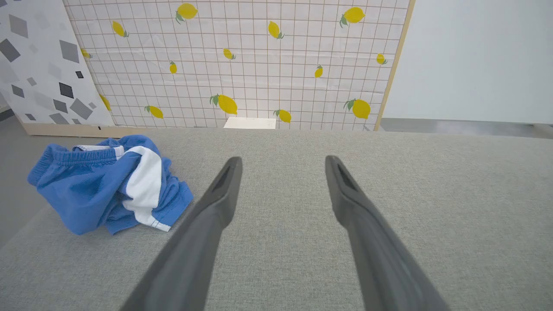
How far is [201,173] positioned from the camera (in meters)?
0.322

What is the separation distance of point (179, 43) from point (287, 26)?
41.5 cm

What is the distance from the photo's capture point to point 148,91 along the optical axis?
3.027 ft

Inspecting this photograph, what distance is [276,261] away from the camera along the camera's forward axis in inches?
8.29

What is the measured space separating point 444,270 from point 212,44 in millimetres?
891

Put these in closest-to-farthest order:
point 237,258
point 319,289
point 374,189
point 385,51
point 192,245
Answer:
point 192,245 → point 319,289 → point 237,258 → point 374,189 → point 385,51

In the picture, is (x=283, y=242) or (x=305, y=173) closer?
(x=283, y=242)

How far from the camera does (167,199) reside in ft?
0.824

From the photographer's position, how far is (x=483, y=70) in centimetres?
93.6

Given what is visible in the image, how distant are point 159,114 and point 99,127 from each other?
0.363m

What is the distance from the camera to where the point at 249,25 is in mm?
760

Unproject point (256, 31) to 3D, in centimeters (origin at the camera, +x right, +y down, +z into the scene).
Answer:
(-7.1, -42.5, 77.0)

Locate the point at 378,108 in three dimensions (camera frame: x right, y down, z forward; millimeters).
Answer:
(449, -167, 911)

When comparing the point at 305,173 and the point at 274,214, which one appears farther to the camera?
the point at 305,173

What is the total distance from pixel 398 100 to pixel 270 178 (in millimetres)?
996

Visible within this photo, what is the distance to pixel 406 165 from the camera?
1.110ft

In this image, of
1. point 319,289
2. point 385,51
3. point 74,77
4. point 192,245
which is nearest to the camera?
point 192,245

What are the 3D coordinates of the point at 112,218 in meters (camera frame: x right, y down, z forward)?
(-0.184, 0.081, 0.230)

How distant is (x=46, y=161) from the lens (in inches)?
8.88

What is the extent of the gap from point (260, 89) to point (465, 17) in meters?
0.899

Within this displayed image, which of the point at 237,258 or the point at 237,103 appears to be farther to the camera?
the point at 237,103

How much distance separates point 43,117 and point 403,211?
158.3 cm

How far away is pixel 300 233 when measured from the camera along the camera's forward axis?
0.235 metres
